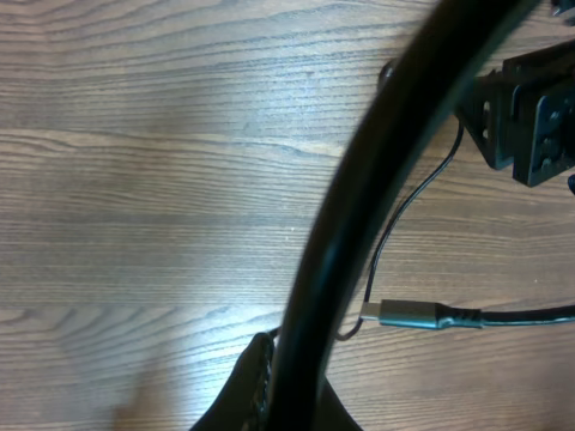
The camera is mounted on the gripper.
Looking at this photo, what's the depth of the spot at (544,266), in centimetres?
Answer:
43.5 cm.
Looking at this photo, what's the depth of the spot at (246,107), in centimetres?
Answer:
34.4 cm.
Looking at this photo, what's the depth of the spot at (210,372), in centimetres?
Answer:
39.5 cm.
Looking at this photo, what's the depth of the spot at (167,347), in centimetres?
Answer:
38.1 cm.
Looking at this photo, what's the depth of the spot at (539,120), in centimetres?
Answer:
22.9 cm.
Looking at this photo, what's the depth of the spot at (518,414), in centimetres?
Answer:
47.7 cm.
